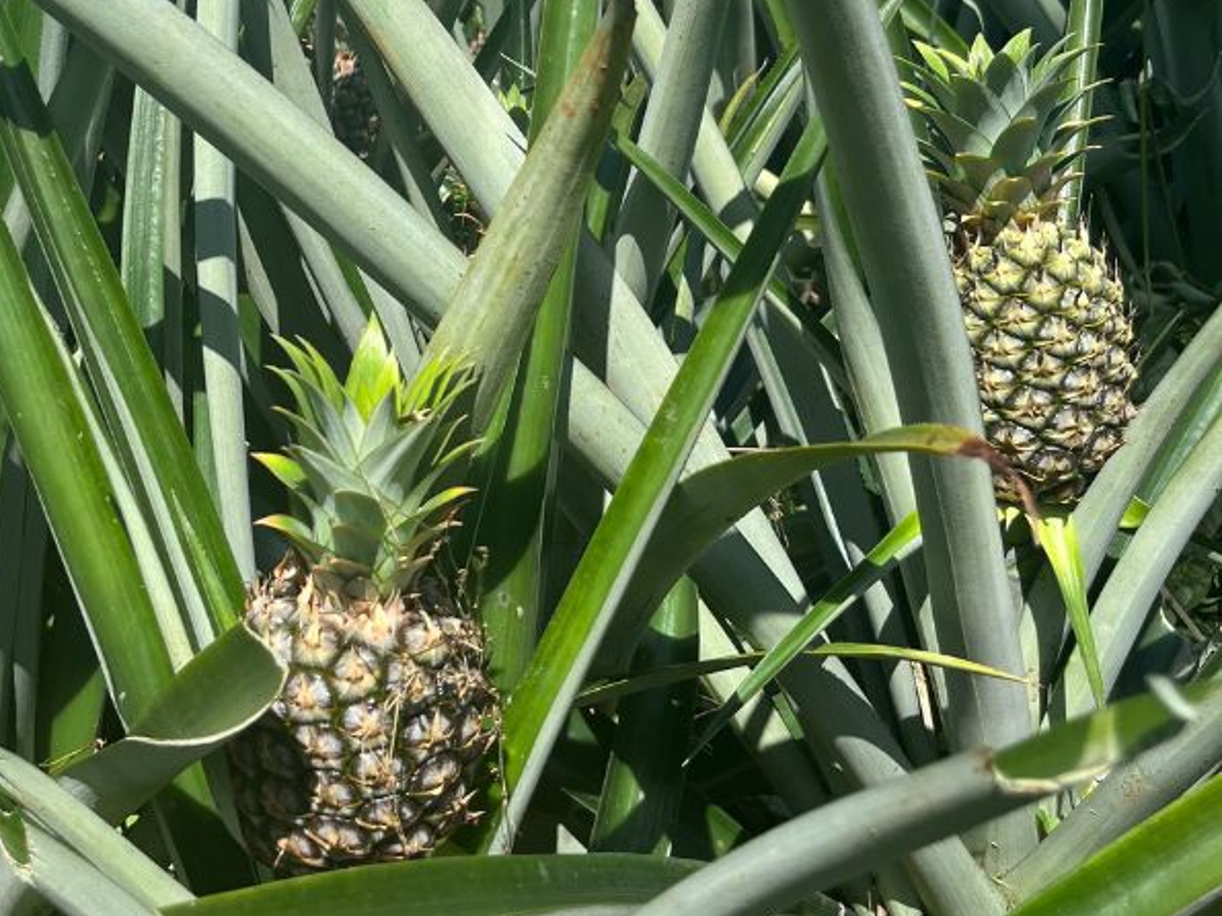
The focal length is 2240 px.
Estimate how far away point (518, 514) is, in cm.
108.6
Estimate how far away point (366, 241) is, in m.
1.020
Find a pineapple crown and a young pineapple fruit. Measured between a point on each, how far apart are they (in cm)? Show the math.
Pineapple crown: pixel (370, 463), depth: about 98.1 cm
Young pineapple fruit: pixel (364, 629), depth: about 99.1 cm
Gap in the image plane: about 7.5 cm
Depth gap = 99.1 - 98.1 = 1.0 cm
Total distance = sqrt(gap in the image plane^2 + depth gap^2) = sqrt(7.5^2 + 1.0^2) = 7.6 cm
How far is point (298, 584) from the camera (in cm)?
102.9
